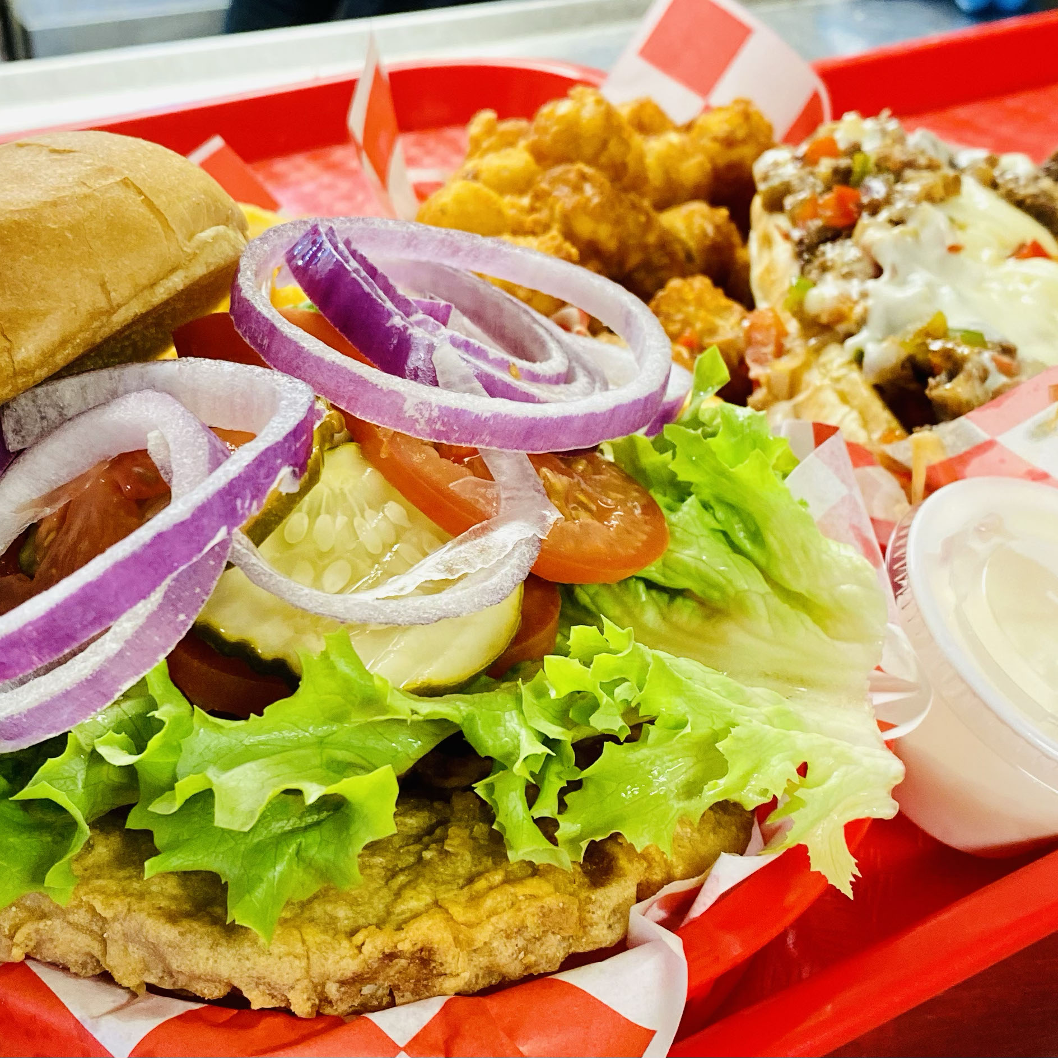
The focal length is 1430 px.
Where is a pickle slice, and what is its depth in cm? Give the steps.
Location: (353, 560)
Edge pixels: (229, 570), (516, 630)
Apparent size = √((516 − 229)² + (630 − 570)²) = 293 px
True size ≈ 4.1 cm
Distance = focal length × true size ÷ apparent size = 1430 × 4.1 ÷ 293 = 20.0 cm
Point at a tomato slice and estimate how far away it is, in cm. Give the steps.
Location: (467, 485)
Edge pixels: (181, 328), (654, 557)
Apparent size = √((654 − 181)² + (557 − 328)²) = 526 px
True size ≈ 7.7 cm
Distance = focal length × true size ÷ apparent size = 1430 × 7.7 ÷ 526 = 20.9 cm
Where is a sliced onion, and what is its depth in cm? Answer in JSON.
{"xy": [65, 599], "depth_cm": 17.1}
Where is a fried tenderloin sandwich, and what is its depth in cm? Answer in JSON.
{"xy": [257, 591], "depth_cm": 19.9}
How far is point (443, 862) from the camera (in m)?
0.19
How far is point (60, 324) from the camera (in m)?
0.19
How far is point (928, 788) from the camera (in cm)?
23.4
